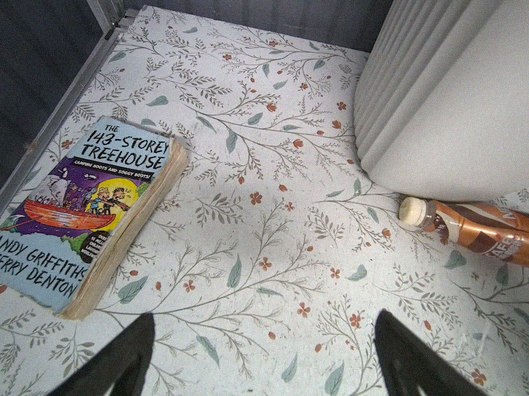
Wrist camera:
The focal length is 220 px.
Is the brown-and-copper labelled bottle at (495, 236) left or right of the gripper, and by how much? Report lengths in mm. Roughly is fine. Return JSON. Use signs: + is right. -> {"right_mm": 259}
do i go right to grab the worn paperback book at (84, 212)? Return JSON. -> {"estimate": false}
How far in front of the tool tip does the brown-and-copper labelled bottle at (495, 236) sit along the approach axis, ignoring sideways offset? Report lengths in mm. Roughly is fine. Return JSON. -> {"estimate_mm": 137}
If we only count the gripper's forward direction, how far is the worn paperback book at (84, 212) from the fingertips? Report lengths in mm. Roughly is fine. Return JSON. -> {"estimate_mm": 149}
